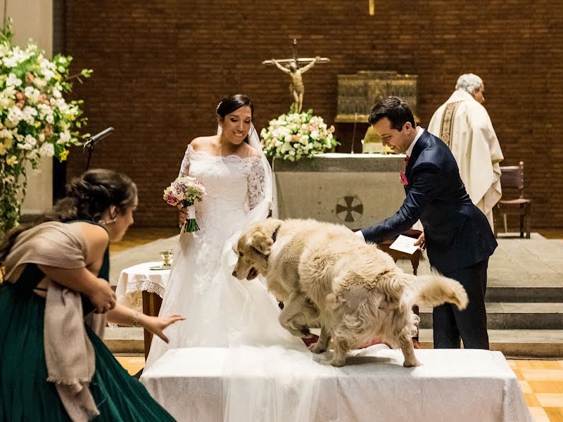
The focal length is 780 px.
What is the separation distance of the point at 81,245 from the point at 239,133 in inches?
88.7

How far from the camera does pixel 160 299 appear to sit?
5.12 meters

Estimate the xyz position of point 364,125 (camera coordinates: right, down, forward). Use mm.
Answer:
(1360, -1394, 12682)

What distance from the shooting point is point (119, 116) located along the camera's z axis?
12951 millimetres

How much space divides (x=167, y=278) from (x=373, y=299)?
2373mm

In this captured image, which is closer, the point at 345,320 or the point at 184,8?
the point at 345,320

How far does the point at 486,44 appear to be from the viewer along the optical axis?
12.5m

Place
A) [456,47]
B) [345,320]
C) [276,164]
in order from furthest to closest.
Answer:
[456,47]
[276,164]
[345,320]

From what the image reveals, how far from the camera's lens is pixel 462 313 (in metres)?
3.93

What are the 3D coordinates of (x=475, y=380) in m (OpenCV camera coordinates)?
(0.75, 0.66, 3.00)

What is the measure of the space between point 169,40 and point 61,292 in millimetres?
10921

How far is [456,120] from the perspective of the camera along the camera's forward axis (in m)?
7.62

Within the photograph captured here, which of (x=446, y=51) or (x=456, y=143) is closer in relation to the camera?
(x=456, y=143)

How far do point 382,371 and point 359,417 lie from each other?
20 centimetres

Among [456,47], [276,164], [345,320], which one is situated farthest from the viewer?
[456,47]

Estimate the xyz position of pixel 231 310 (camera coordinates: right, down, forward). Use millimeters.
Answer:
(-277, 548, 4284)

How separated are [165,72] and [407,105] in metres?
9.63

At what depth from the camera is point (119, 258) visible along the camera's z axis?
29.4 ft

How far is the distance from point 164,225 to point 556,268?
7155 millimetres

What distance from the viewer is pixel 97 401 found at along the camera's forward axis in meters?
2.45

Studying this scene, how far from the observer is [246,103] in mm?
4444

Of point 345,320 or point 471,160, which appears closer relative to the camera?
point 345,320

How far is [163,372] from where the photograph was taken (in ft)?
10.2
